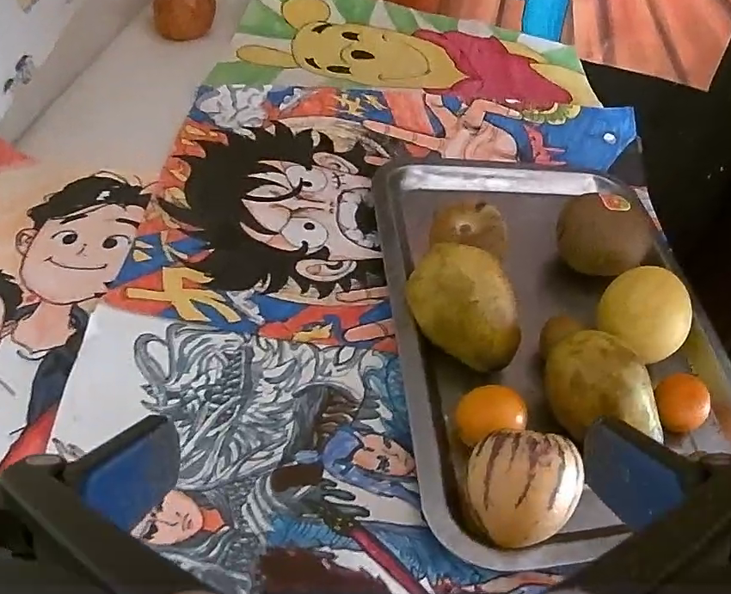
The image puts the metal tray near [717, 359] at a depth of 343 millimetres.
In this photo, of the round yellow fruit near [646, 314] and the brown kiwi-like fruit near [603, 235], the more distant one is the brown kiwi-like fruit.
Seen from the camera, the spot at pixel [9, 242] lies at a depth of 350 millimetres.
From the viewpoint of this photo, the striped melon near [525, 488] is 242 millimetres away.
Seen from the camera, the spot at pixel [48, 435] lies at a depth of 268 millimetres.
The spot at pixel [419, 450] is at a depth of 286 millimetres.
The estimated depth of the spot at pixel [420, 248] from the camera is 399 millimetres.
